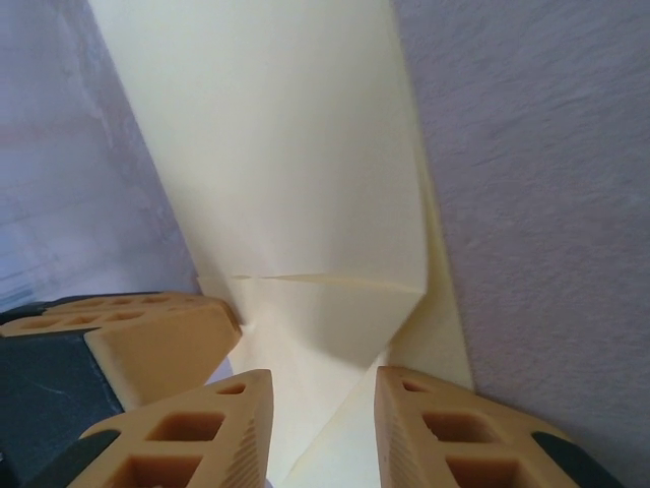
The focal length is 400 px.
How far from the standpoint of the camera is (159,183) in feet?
0.458

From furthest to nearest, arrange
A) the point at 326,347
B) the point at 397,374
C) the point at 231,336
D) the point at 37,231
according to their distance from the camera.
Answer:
the point at 37,231 → the point at 231,336 → the point at 326,347 → the point at 397,374

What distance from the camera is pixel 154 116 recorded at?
0.125 m

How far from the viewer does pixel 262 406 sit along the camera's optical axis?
0.080 meters

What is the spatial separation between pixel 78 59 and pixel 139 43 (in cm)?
5.2

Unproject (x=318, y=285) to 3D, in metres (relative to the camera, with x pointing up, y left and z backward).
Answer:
(-0.011, 0.001, -0.099)

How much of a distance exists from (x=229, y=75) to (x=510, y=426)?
0.091 metres

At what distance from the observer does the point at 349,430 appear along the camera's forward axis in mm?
114

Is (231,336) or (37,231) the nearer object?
(231,336)

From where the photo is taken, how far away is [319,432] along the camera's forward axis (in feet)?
0.415

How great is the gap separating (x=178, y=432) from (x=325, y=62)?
0.073m

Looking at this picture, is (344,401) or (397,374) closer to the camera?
(397,374)

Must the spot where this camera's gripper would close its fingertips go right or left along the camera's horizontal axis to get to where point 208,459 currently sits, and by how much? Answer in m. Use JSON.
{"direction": "left", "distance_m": 0.017}

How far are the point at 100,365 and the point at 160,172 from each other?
0.065 m

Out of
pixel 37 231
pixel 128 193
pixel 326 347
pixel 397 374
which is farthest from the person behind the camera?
pixel 37 231

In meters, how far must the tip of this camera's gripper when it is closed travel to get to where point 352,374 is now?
0.011

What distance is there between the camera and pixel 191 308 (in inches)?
4.89

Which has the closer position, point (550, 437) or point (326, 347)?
point (550, 437)

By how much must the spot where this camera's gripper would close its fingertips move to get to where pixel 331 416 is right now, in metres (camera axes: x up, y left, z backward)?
(-0.018, -0.002, -0.024)

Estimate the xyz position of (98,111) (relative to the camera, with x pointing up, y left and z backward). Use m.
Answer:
(0.051, 0.087, -0.154)

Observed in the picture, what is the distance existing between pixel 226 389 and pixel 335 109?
5.9cm

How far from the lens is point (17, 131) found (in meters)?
0.258

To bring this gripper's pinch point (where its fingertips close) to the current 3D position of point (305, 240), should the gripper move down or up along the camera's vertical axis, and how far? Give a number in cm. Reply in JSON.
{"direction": "up", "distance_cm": 3.4}

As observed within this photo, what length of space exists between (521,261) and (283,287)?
64mm

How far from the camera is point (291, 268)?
10.4 cm

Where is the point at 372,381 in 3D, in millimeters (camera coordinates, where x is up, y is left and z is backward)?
(-34, -12, -98)

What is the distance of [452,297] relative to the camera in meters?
0.073
